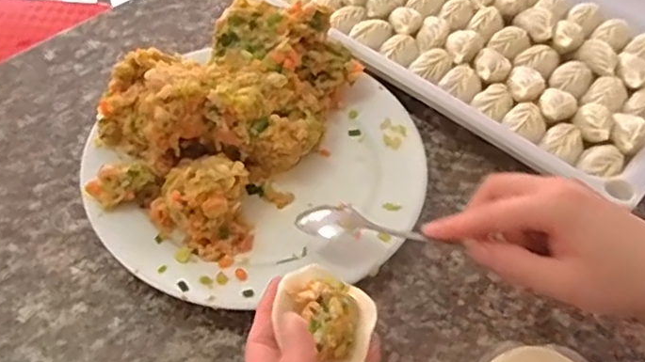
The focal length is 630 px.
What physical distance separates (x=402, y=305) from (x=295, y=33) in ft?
0.700

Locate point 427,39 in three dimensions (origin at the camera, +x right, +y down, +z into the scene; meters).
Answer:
(0.087, -0.119, 0.537)

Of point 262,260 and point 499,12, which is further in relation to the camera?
point 499,12

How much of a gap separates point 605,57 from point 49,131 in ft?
1.500

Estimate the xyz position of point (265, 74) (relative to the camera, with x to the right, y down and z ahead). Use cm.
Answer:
(-4.2, -7.7, 45.6)

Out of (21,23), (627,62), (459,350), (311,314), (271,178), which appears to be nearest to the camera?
(311,314)

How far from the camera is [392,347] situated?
40.9cm

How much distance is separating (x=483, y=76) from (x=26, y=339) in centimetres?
38.4

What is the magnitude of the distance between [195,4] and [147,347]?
357 mm

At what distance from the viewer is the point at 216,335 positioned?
40.7 cm

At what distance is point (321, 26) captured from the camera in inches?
19.17

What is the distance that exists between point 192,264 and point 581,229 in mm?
234

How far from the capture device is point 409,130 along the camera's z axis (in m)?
0.493

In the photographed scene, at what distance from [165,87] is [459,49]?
24.6cm

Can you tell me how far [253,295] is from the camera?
1.306 ft

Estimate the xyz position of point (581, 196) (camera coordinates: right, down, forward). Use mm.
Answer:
(139, 8, 355)

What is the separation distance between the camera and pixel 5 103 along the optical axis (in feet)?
1.695

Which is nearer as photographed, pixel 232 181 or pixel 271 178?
pixel 232 181

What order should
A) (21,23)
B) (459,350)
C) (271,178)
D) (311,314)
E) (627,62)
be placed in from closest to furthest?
(311,314) < (459,350) < (271,178) < (627,62) < (21,23)

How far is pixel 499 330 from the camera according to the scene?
0.420 metres

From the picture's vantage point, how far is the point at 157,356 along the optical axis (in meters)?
0.394

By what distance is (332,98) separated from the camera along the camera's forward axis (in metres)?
0.506

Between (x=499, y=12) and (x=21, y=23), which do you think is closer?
(x=499, y=12)
